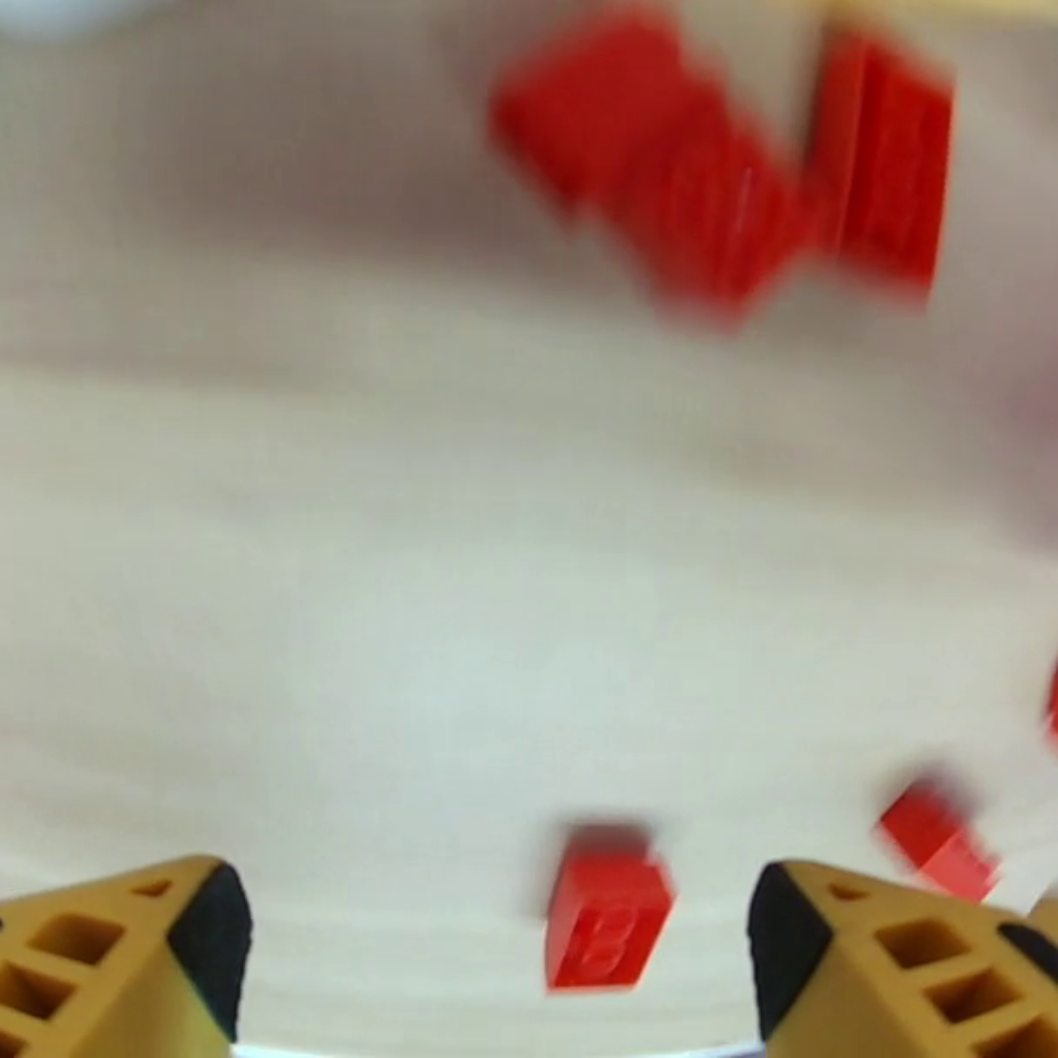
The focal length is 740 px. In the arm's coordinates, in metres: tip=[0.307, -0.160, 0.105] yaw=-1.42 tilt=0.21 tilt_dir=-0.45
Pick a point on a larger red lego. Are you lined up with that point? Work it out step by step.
Larger red lego: at (609, 905)
Where the gripper would land: (453, 617)
Offset right in the picture ≈ 0.043 m
Offset up in the picture ≈ -0.086 m
Picture right, in the arm's axes = (cos(yaw), sin(yaw)) = (cos(-1.42), sin(-1.42)) = (0.150, -0.989)
Picture up, in the arm's axes = (-sin(yaw), cos(yaw)) = (0.989, 0.150)
Move = offset right × picture right + offset up × picture up = 0.043 × (0.150, -0.989) + (-0.086) × (0.989, 0.150) = (-0.079, -0.055) m
Target = tip + move = (0.307, -0.160) + (-0.079, -0.055) = (0.228, -0.215) m
Distance to move = √((-0.079)² + (-0.055)²) = 0.096 m
Lined up (within 0.02 m)? 0.096 ≥ 0.02, so no
